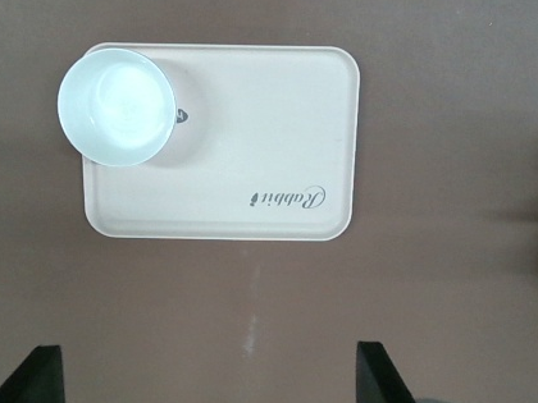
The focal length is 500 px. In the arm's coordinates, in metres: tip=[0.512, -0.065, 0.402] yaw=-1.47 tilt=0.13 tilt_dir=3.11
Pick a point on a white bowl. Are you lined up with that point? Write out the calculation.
White bowl: pixel (115, 96)
Spot straight below the gripper: (240, 143)
Gap right in the image ≈ -0.133 m
Gap up in the image ≈ 0.057 m
Image right, in the arm's axes = (cos(yaw), sin(yaw)) = (cos(-1.47), sin(-1.47)) = (0.101, -0.995)
Image up, in the arm's axes = (-sin(yaw), cos(yaw)) = (0.995, 0.101)
Move = gap right · image right + gap up · image up = -0.133 · (0.101, -0.995) + 0.057 · (0.995, 0.101) = (0.043, 0.138) m
Goal = tip + move = (0.512, -0.065) + (0.043, 0.138) = (0.555, 0.073) m
Distance to move = √(0.043² + 0.138²) = 0.145 m
Lined up (within 0.02 m)? 0.145 ≥ 0.02, so no
